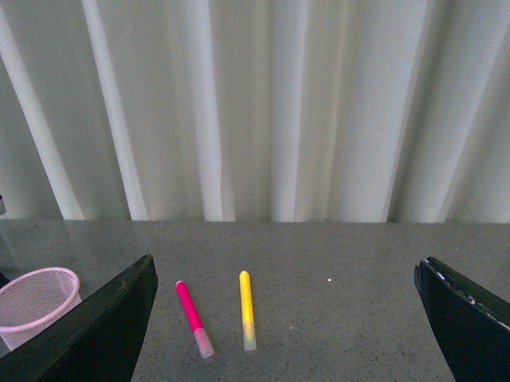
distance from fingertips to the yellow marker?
The gap between the jaw tips and the yellow marker is about 35.8 centimetres.

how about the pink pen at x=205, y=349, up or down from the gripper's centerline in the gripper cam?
In the camera picture, the jaws need to travel toward the pink pen by going down.

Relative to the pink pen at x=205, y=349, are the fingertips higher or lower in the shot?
In the shot, the fingertips appear higher than the pink pen at x=205, y=349.

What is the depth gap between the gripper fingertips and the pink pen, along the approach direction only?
To be level with the pink pen, the gripper must still advance 16.3 centimetres.

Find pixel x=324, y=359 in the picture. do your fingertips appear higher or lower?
In the picture, the fingertips appear higher than pixel x=324, y=359.

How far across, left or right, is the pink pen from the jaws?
Seen from the wrist camera, the pink pen is offset from the fingertips by 6.9 centimetres to the left.

